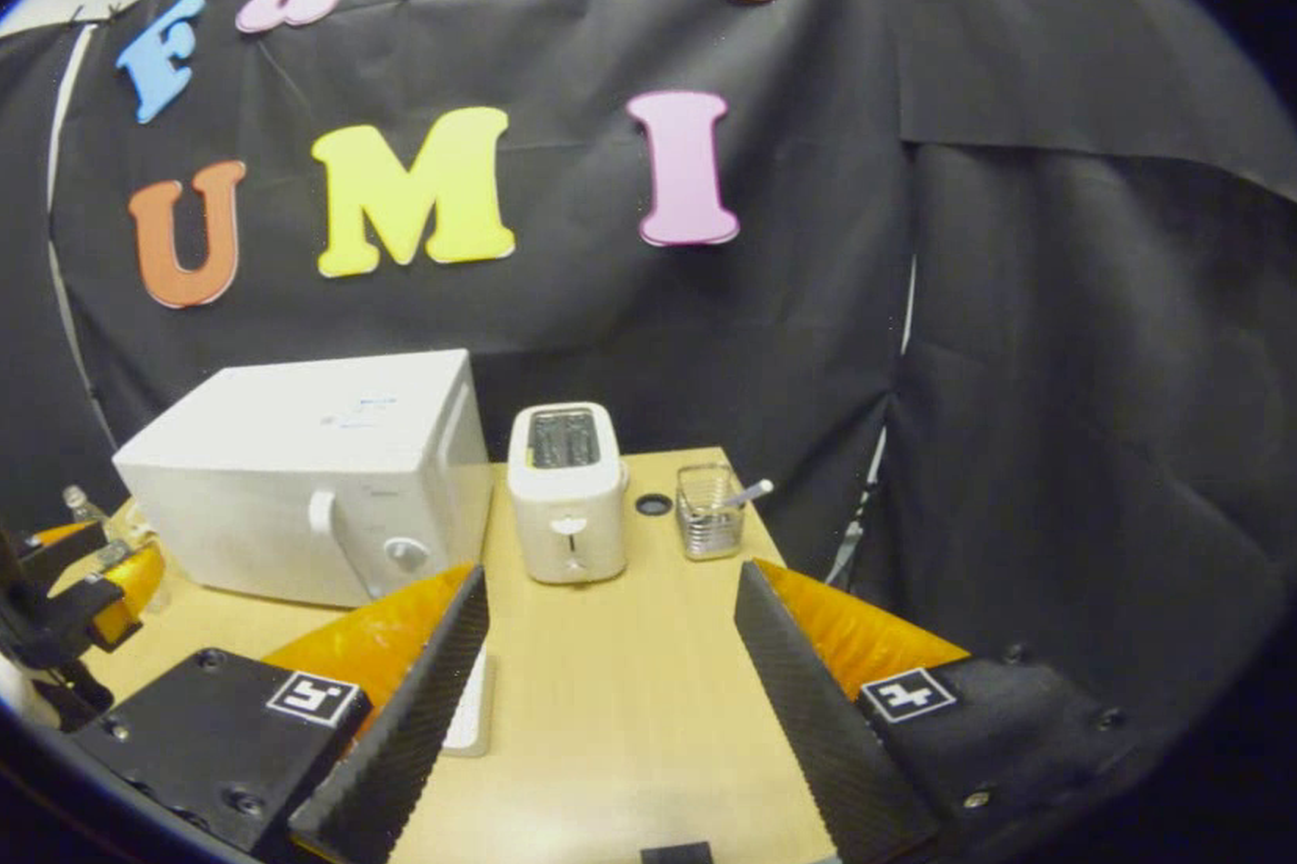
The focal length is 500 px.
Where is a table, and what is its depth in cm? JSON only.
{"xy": [617, 648], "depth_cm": 47.6}
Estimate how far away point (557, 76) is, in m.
0.715
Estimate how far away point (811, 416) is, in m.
0.944
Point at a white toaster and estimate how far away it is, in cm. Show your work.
Position in the image: (565, 493)
Endpoints: (510, 493), (623, 493)
Size in the image = 623 - 510 = 113 px
Real size: about 12.4 cm
Distance from the camera = focal length * real size / size in the image = 500 * 12.4 / 113 = 54.9 cm
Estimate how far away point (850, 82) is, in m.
0.688
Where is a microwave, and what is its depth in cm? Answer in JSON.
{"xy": [305, 477], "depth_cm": 41.3}
